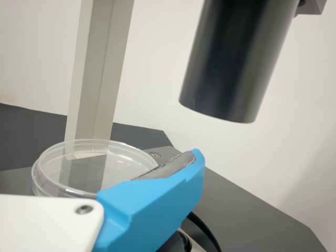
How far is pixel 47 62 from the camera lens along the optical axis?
0.586 metres

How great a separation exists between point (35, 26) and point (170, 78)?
358 mm

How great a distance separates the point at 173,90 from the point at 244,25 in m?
0.460

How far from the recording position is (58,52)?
0.577m

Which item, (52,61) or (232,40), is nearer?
(232,40)

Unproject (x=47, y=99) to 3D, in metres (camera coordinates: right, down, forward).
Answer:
(-0.322, -0.069, 0.615)

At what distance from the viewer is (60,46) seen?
22.52 inches

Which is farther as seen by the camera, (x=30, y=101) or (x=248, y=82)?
(x=30, y=101)

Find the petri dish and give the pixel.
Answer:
[84,162]

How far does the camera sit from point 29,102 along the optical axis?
0.622m

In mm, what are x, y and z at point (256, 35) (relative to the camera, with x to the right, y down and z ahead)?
(26, -27, 68)

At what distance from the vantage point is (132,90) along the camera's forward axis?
1.793 ft

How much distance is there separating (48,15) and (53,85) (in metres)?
0.166

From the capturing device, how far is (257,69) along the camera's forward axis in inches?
2.82

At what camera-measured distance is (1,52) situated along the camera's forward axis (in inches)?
23.20

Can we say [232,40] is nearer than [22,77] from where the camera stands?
Yes

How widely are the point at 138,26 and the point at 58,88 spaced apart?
0.270 meters

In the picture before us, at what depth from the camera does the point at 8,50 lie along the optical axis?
586mm
